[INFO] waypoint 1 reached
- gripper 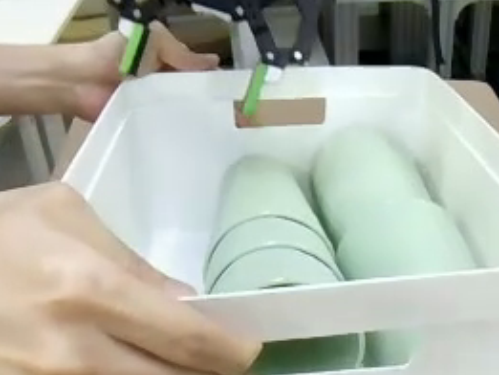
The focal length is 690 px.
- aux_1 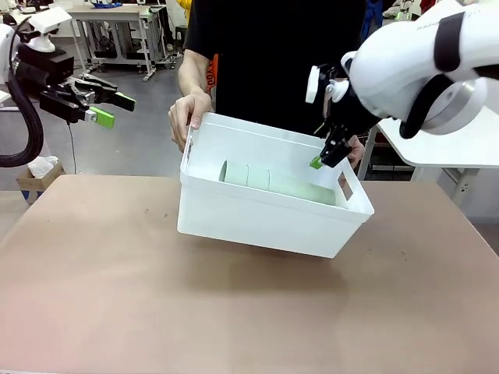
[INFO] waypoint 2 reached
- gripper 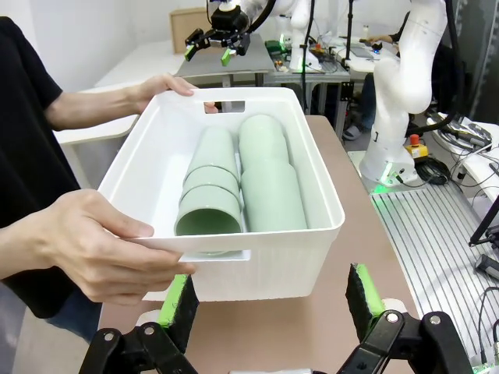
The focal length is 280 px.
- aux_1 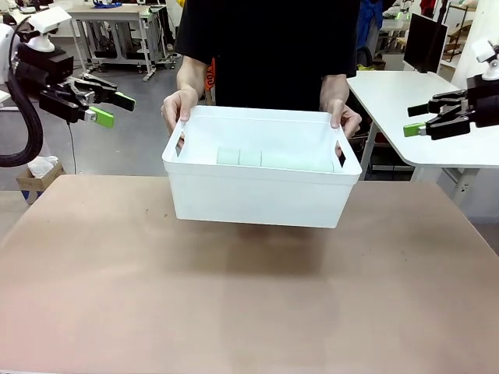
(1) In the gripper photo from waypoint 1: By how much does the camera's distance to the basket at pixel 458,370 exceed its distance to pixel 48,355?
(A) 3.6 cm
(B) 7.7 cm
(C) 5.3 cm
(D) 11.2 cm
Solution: (B) 7.7 cm
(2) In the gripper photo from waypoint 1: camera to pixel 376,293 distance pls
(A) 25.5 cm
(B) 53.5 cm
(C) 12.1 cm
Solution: (A) 25.5 cm
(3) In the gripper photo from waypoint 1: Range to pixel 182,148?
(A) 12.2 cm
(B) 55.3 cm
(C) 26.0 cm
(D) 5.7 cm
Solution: (B) 55.3 cm
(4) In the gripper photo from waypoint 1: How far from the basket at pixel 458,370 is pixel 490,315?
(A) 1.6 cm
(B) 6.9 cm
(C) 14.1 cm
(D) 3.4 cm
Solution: (D) 3.4 cm
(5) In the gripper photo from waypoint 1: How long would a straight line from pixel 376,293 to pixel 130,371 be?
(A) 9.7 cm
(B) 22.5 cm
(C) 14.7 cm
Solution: (A) 9.7 cm
